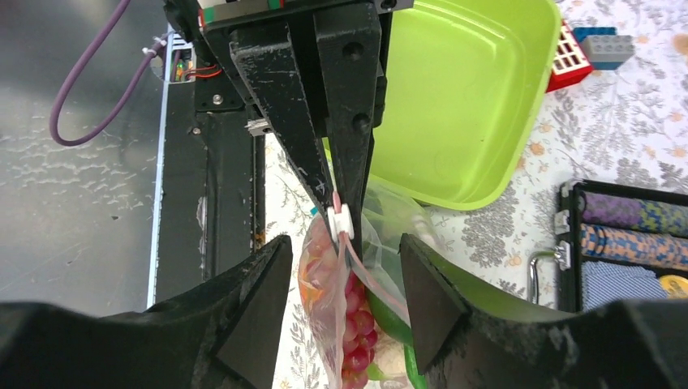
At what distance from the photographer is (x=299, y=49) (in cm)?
13.3

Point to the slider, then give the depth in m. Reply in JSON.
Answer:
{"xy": [341, 219], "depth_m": 0.166}

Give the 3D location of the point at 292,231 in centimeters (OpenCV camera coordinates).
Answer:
(-7.1, 4.3, 45.8)

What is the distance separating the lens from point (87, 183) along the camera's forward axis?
0.467 m

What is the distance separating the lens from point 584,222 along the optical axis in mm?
439

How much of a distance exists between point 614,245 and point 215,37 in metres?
0.482

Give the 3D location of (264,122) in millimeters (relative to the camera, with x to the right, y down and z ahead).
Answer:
(-47, -43, 199)

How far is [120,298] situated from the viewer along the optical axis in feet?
1.405

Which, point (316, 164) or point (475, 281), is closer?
point (475, 281)

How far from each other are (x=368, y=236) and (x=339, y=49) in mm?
110

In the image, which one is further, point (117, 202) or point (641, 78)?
point (641, 78)

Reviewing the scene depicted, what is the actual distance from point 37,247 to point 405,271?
1.700ft

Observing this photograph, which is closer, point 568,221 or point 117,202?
point 568,221

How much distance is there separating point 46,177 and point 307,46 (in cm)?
51.7

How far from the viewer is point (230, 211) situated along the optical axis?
46.2 cm

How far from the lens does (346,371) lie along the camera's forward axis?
0.270 m

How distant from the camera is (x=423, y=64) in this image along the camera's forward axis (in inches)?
20.86

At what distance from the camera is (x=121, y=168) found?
1.552ft
